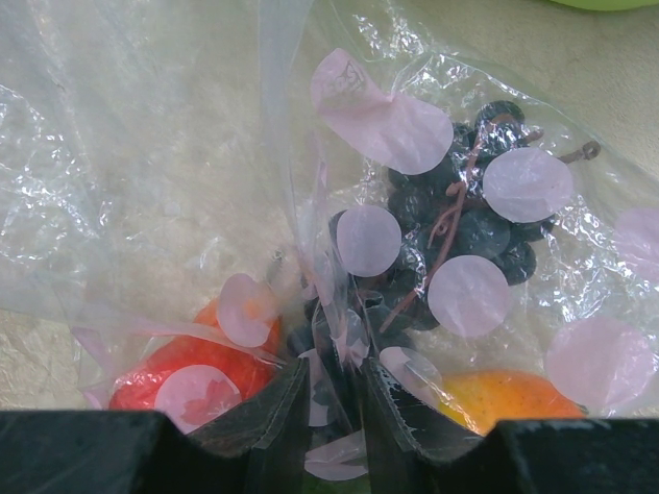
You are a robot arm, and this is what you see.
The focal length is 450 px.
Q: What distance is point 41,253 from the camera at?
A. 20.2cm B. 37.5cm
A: A.
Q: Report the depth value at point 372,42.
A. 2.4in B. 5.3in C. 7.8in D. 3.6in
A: C.
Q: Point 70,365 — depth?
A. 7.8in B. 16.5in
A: A.
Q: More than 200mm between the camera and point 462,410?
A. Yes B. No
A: B.
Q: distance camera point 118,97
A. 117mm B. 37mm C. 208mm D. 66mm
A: C.
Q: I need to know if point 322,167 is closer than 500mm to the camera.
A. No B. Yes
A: B.
